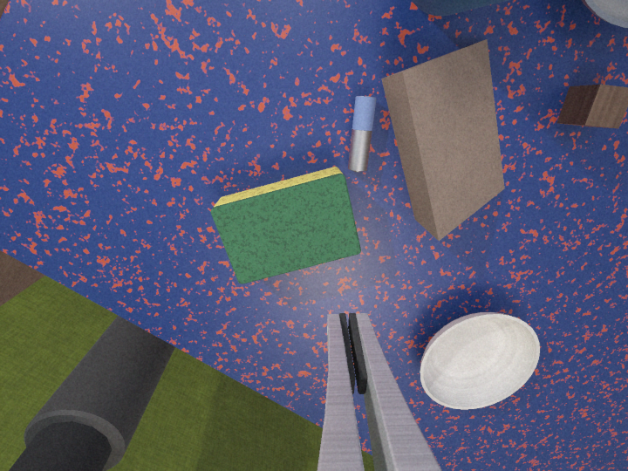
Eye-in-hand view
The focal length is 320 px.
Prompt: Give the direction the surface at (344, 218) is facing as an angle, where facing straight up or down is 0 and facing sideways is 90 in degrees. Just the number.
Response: 0

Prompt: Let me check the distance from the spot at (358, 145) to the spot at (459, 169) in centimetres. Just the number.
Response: 7

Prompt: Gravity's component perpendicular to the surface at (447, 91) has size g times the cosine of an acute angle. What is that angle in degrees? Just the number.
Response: 31

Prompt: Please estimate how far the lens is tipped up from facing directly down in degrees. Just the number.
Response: 22

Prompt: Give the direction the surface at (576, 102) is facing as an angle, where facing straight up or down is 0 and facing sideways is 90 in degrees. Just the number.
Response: 90

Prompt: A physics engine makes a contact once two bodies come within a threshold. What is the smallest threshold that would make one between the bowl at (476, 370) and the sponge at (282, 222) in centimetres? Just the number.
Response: 11

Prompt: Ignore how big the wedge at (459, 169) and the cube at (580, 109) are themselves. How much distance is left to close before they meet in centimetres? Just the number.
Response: 4

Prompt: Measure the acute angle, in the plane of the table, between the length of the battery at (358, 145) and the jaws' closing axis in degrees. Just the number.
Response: 85

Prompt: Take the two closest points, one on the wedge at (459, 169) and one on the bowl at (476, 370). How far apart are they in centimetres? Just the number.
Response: 9

